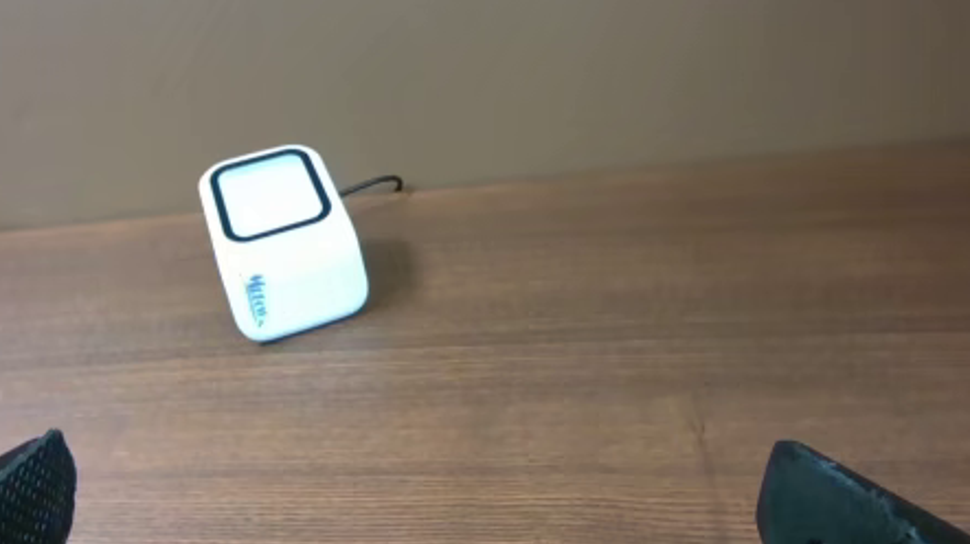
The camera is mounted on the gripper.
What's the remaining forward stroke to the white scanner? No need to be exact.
About 34 cm.

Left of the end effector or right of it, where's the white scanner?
Left, judging by the image.

